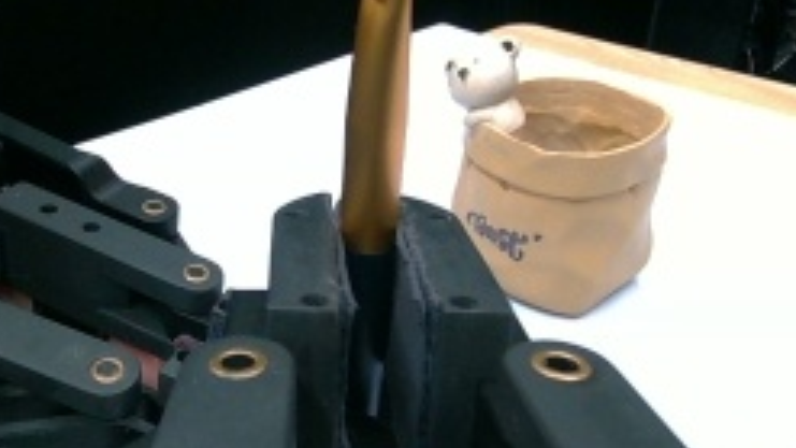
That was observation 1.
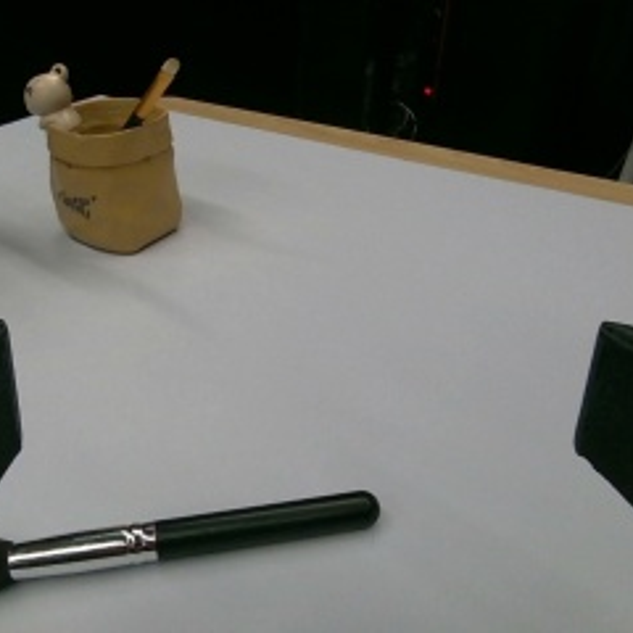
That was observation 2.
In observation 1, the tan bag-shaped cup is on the right.
